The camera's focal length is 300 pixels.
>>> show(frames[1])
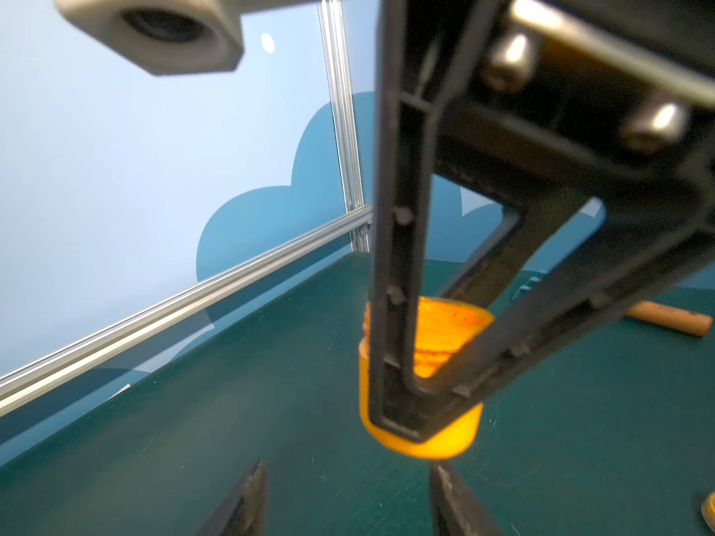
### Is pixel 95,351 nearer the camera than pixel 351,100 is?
yes

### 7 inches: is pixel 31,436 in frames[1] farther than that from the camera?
yes

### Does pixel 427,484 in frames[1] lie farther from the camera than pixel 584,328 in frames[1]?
yes

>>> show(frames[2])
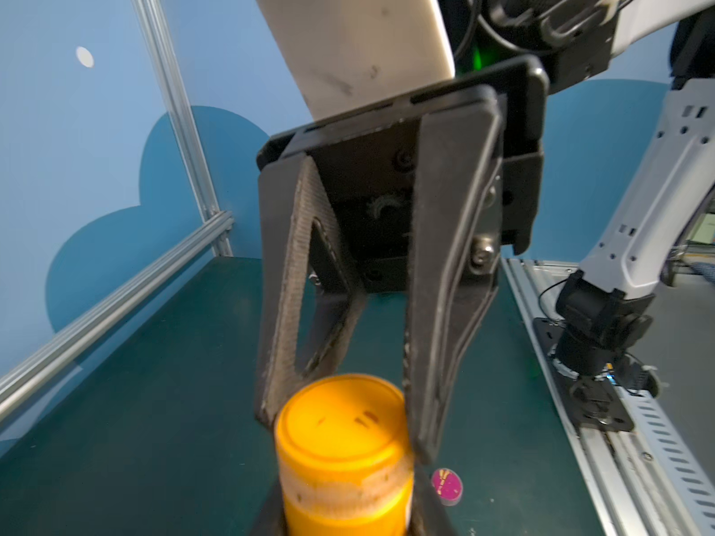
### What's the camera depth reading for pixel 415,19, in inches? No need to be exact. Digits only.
3

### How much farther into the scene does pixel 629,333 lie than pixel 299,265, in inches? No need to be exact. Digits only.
12

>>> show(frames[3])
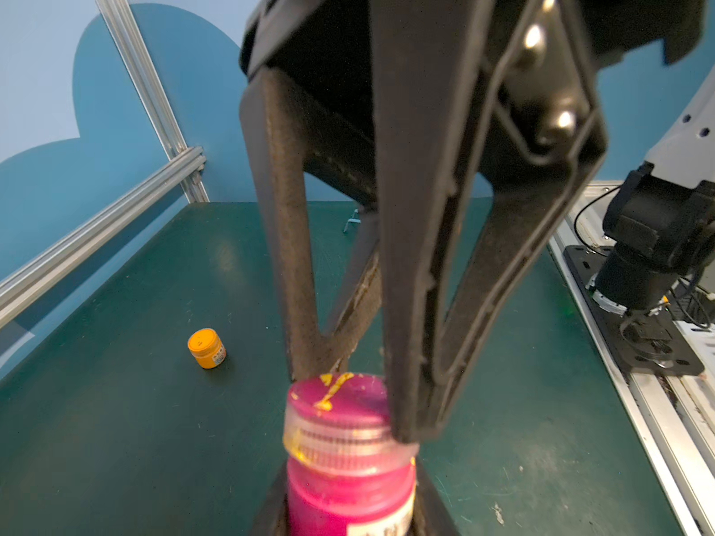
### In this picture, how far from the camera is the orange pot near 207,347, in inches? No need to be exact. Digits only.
13

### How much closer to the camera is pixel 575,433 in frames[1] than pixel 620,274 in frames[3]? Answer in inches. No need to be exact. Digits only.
3

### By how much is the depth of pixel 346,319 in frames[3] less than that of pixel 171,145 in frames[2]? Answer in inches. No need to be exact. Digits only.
20

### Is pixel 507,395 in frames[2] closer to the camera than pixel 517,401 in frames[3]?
no

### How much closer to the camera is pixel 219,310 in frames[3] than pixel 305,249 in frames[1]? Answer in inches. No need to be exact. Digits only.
7

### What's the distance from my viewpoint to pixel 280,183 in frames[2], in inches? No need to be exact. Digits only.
4

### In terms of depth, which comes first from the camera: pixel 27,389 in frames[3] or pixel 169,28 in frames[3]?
pixel 27,389 in frames[3]

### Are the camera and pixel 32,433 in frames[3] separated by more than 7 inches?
yes

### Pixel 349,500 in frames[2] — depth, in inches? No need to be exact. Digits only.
2

